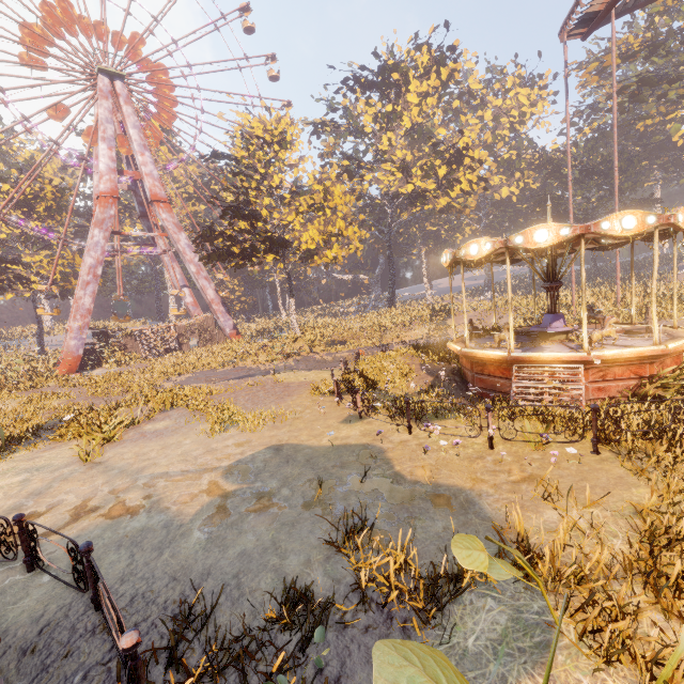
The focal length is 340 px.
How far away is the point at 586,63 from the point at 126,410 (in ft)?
276

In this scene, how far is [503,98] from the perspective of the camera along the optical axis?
53.0 m

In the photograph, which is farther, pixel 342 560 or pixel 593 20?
pixel 593 20

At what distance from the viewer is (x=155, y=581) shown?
497 centimetres

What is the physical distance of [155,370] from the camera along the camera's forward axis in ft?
93.0

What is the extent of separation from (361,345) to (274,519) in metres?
23.6

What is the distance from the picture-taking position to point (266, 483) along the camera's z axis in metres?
7.37

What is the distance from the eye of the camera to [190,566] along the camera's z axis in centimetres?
519

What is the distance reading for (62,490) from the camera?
8.14m

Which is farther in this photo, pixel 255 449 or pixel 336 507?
pixel 255 449

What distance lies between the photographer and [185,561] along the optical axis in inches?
209

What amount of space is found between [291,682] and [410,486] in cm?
394

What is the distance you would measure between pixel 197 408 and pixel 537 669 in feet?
41.6

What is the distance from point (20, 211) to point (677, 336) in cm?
5387

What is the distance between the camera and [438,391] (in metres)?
12.9

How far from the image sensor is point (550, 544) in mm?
4785

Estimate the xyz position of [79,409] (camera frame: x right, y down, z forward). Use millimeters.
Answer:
(-11190, 2894, 14586)

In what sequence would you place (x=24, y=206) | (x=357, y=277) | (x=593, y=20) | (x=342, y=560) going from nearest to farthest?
1. (x=342, y=560)
2. (x=593, y=20)
3. (x=24, y=206)
4. (x=357, y=277)

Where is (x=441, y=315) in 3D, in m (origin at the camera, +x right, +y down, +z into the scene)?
(9.61, -2.52, 32.91)

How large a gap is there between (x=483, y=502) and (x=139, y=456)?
8.89 m

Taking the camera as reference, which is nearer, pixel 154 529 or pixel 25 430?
pixel 154 529

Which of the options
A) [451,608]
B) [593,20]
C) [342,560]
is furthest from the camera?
[593,20]

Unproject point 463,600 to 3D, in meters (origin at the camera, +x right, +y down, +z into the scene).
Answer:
(1.45, 3.08, 4.08)
